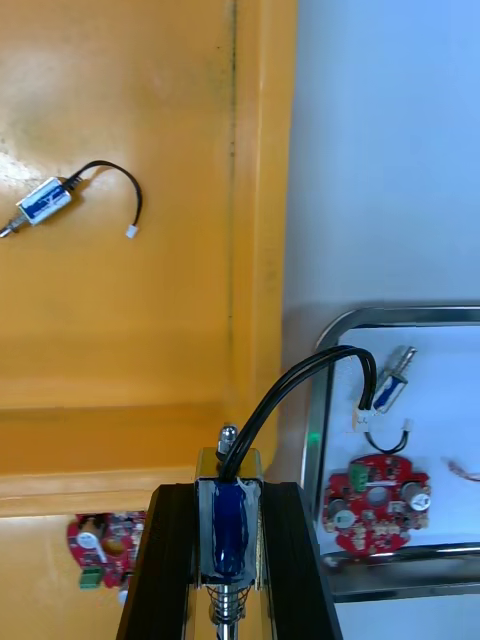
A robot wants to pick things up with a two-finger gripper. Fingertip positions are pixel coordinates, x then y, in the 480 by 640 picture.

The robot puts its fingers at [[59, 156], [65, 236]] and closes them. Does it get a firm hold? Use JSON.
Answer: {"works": true}

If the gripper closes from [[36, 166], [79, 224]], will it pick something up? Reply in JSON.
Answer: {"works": true}

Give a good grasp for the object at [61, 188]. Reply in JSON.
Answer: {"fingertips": [[40, 166], [81, 220]]}

